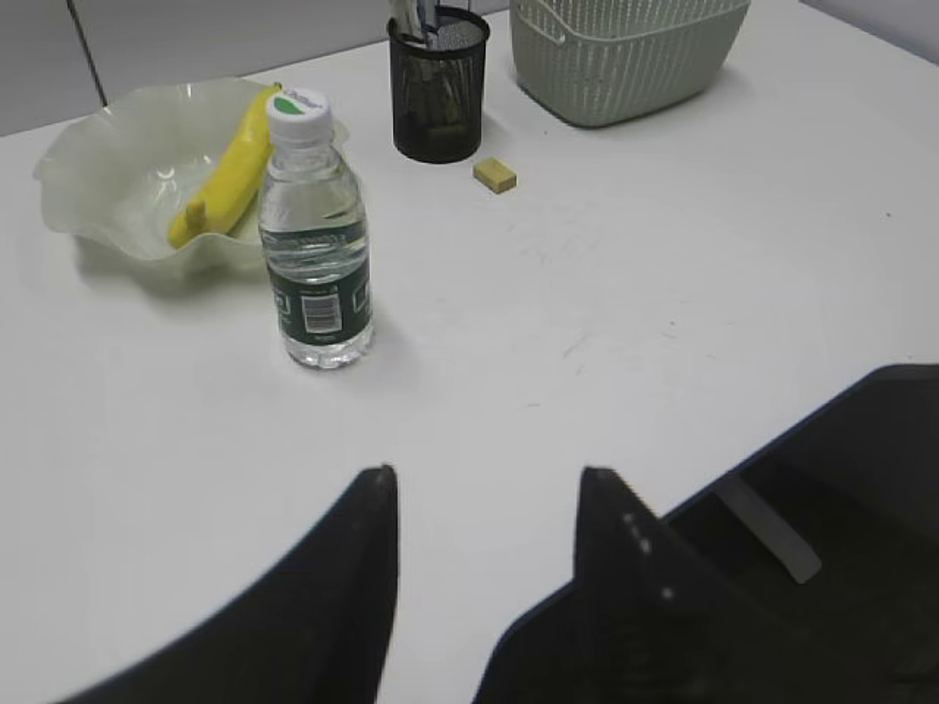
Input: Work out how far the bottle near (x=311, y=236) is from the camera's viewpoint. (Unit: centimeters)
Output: 38 centimeters.
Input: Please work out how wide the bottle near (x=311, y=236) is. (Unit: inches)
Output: Approximately 2 inches.
